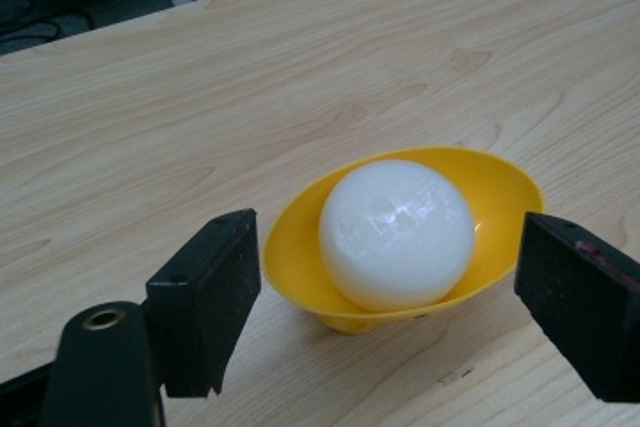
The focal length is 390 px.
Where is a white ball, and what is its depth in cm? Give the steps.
Pixel: (395, 226)
Edge pixels: (320, 235), (473, 235)
Apparent span = 473 - 320 = 153 px
Real span ≈ 6.2 cm
Depth = focal length * real span / apparent span = 390 * 6.2 / 153 = 15.8 cm
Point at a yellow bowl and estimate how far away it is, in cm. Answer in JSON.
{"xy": [500, 191], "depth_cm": 18.8}
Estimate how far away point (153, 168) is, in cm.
24.3
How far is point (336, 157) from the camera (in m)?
0.251
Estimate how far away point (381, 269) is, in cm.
14.8
